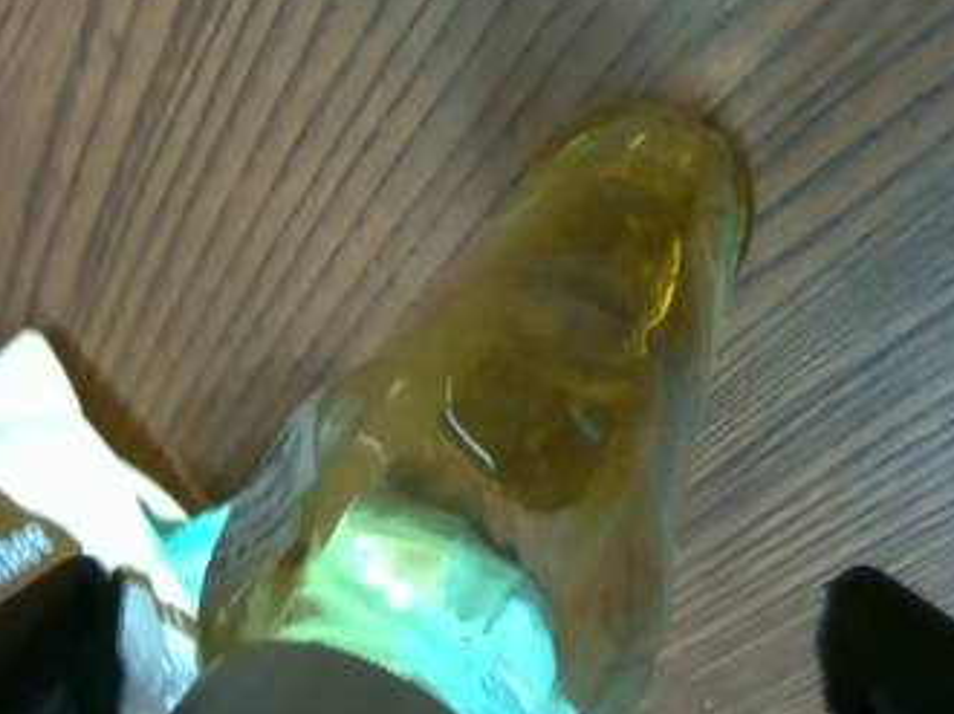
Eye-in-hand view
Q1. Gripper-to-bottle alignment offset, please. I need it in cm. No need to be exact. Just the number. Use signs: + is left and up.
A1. +0, +2

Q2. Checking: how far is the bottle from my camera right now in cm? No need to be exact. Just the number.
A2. 7

